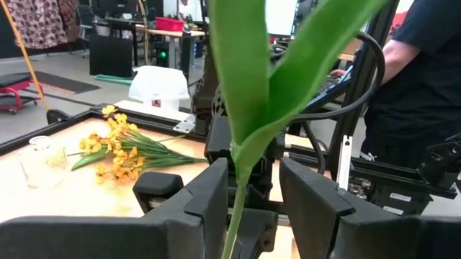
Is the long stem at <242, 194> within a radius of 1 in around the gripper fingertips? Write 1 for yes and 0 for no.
1

